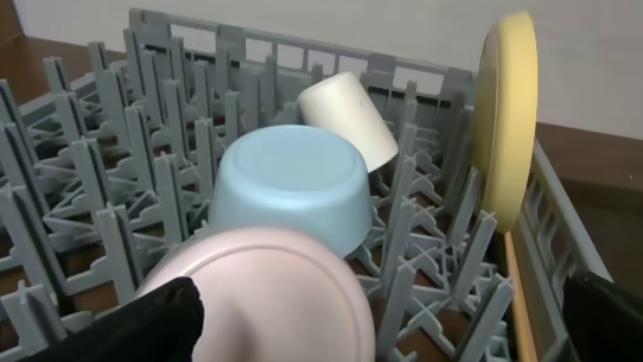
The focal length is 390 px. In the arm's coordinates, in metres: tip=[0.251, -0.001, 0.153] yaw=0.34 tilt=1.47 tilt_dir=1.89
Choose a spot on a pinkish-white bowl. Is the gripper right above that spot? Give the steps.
Pinkish-white bowl: at (268, 294)
Spot straight below the gripper: below the picture
Error right in the picture ≈ -0.033 m
Error up in the picture ≈ 0.038 m
Picture right, in the arm's axes = (cos(yaw), sin(yaw)) = (cos(0.34), sin(0.34)) = (0.943, 0.333)
Picture up, in the arm's axes = (-sin(yaw), cos(yaw)) = (-0.333, 0.943)
Move = error right * picture right + error up * picture up = -0.033 * (0.943, 0.333) + 0.038 * (-0.333, 0.943) = (-0.044, 0.025) m
New position = tip + move = (0.251, -0.001) + (-0.044, 0.025) = (0.207, 0.024) m
Length of the move = sqrt((-0.044)^2 + 0.025^2) = 0.051 m
Lined up (within 0.02 m)? 0.051 >= 0.02, so no
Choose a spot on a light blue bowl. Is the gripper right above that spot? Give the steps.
Light blue bowl: at (292, 188)
Spot straight below the gripper: below the picture
Error right in the picture ≈ -0.040 m
Error up in the picture ≈ 0.128 m
Picture right, in the arm's axes = (cos(yaw), sin(yaw)) = (cos(0.34), sin(0.34)) = (0.943, 0.333)
Picture up, in the arm's axes = (-sin(yaw), cos(yaw)) = (-0.333, 0.943)
Move = error right * picture right + error up * picture up = -0.040 * (0.943, 0.333) + 0.128 * (-0.333, 0.943) = (-0.080, 0.107) m
New position = tip + move = (0.251, -0.001) + (-0.080, 0.107) = (0.171, 0.106) m
Length of the move = sqrt((-0.080)^2 + 0.107^2) = 0.134 m
Lined up (within 0.02 m)? 0.134 >= 0.02, so no
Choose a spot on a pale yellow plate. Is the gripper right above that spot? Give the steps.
Pale yellow plate: at (507, 124)
Spot straight below the gripper: below the picture
Error right in the picture ≈ 0.089 m
Error up in the picture ≈ 0.163 m
Picture right, in the arm's axes = (cos(yaw), sin(yaw)) = (cos(0.34), sin(0.34)) = (0.943, 0.333)
Picture up, in the arm's axes = (-sin(yaw), cos(yaw)) = (-0.333, 0.943)
Move = error right * picture right + error up * picture up = 0.089 * (0.943, 0.333) + 0.163 * (-0.333, 0.943) = (0.030, 0.183) m
New position = tip + move = (0.251, -0.001) + (0.030, 0.183) = (0.281, 0.182) m
Length of the move = sqrt(0.030^2 + 0.183^2) = 0.185 m
Lined up (within 0.02 m)? 0.185 >= 0.02, so no
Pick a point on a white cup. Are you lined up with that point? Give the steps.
White cup: at (349, 118)
Spot straight below the gripper: below the picture
Error right in the picture ≈ -0.012 m
Error up in the picture ≈ 0.236 m
Picture right, in the arm's axes = (cos(yaw), sin(yaw)) = (cos(0.34), sin(0.34)) = (0.943, 0.333)
Picture up, in the arm's axes = (-sin(yaw), cos(yaw)) = (-0.333, 0.943)
Move = error right * picture right + error up * picture up = -0.012 * (0.943, 0.333) + 0.236 * (-0.333, 0.943) = (-0.090, 0.219) m
New position = tip + move = (0.251, -0.001) + (-0.090, 0.219) = (0.161, 0.218) m
Length of the move = sqrt((-0.090)^2 + 0.219^2) = 0.237 m
Lined up (within 0.02 m)? 0.237 >= 0.02, so no
